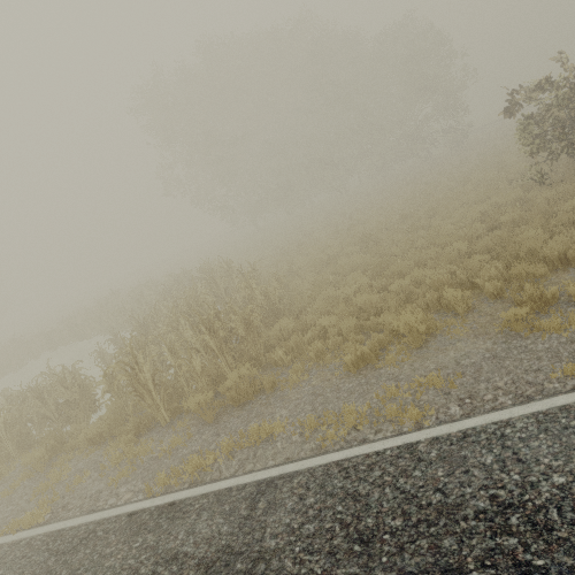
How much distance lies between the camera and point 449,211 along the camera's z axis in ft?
45.6

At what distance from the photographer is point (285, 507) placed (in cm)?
440

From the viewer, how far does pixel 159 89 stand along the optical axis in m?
29.8

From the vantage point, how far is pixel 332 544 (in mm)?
3719

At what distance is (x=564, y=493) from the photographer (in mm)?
3263

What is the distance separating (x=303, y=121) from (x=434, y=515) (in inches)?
1276

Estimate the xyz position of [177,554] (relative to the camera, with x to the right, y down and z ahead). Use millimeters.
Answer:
(-1273, 3082, 4405)

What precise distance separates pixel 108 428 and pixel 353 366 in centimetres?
593

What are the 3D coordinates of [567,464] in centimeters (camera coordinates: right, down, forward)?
(259, 162, 349)

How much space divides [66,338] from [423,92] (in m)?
31.8

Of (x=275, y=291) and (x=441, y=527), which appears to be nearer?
(x=441, y=527)

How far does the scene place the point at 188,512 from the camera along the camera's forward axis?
503 cm

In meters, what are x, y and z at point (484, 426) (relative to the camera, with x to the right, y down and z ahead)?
(2.27, 1.58, 4.33)

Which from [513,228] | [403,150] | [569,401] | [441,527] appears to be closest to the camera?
[441,527]

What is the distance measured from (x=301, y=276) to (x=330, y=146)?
83.2ft

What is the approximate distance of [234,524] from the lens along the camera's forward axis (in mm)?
4480

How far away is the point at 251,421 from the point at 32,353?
23.9m

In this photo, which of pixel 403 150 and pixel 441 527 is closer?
pixel 441 527

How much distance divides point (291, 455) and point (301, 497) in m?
0.98

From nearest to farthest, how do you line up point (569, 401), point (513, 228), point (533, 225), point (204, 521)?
point (569, 401) → point (204, 521) → point (533, 225) → point (513, 228)

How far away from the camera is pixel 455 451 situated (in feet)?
13.6

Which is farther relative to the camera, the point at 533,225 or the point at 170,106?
the point at 170,106

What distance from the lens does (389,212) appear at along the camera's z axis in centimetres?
1786
